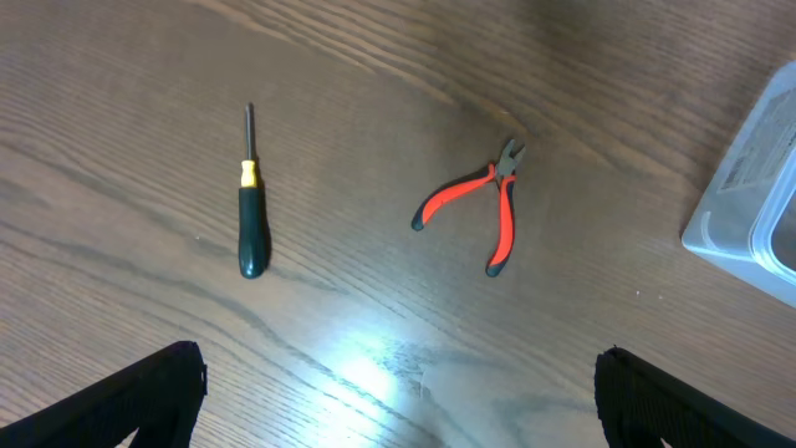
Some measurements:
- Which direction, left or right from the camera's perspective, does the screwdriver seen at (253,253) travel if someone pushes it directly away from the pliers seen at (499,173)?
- Left.
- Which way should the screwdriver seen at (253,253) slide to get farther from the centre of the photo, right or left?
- Left.
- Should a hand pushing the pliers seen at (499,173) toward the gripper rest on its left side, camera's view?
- No.
